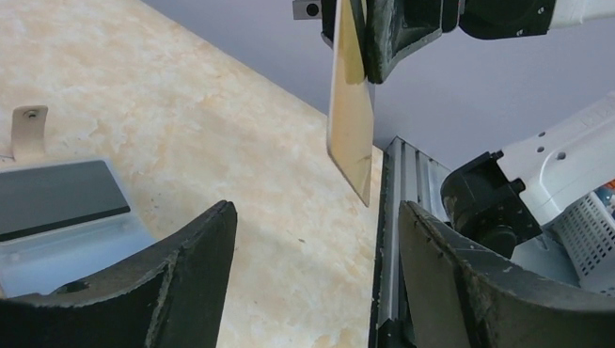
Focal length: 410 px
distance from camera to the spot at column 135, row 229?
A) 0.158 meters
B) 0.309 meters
B
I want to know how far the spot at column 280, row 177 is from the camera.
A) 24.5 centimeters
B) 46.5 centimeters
B
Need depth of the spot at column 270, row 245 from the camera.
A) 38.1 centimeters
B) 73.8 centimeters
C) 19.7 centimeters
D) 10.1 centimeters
A
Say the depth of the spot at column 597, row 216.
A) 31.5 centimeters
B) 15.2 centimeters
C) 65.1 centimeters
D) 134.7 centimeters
C
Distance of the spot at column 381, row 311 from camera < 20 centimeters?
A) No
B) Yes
A
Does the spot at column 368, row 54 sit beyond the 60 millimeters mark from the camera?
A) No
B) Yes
B
